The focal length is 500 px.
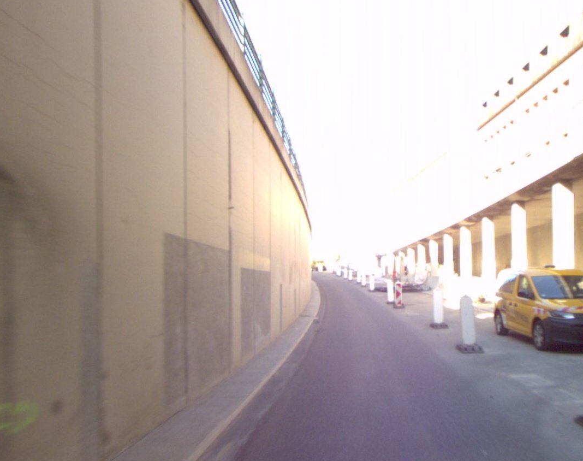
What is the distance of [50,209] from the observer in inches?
149

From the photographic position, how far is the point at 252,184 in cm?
1032

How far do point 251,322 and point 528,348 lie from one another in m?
6.22

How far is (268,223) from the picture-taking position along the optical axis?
11989mm

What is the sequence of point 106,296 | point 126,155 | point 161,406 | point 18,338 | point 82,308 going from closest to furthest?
1. point 18,338
2. point 82,308
3. point 106,296
4. point 126,155
5. point 161,406

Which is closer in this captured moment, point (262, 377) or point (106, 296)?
point (106, 296)

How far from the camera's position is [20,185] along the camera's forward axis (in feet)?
11.5

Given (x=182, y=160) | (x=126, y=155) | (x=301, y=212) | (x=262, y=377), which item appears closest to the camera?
(x=126, y=155)

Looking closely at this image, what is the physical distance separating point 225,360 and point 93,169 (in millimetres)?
4276

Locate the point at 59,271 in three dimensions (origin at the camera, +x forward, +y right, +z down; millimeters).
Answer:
(3824, -1577, 312)

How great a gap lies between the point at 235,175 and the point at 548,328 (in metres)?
6.51

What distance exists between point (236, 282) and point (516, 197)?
1414cm

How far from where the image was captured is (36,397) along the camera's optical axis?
11.3 ft

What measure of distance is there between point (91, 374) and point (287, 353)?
285 inches

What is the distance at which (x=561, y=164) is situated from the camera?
46.1 ft

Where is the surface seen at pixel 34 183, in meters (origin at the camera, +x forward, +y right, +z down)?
(3.62, -1.61, -0.27)

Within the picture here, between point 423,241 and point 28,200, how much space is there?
121 feet

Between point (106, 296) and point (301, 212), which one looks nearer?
point (106, 296)

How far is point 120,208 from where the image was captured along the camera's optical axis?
4.77 metres

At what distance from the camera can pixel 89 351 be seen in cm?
414

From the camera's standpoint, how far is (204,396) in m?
6.79

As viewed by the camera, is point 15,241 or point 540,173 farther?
point 540,173

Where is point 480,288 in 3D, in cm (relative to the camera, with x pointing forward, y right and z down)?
(2409, 982, 292)
